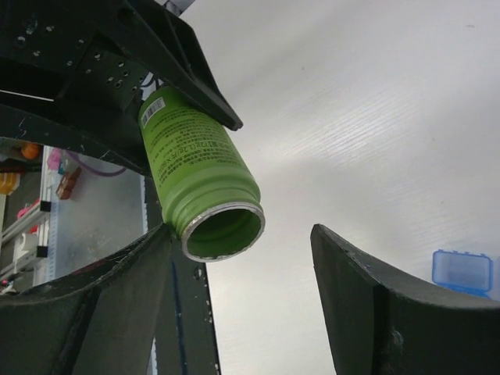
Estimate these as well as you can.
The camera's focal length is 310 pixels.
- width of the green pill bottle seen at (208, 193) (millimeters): 44
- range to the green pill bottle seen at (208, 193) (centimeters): 12.9
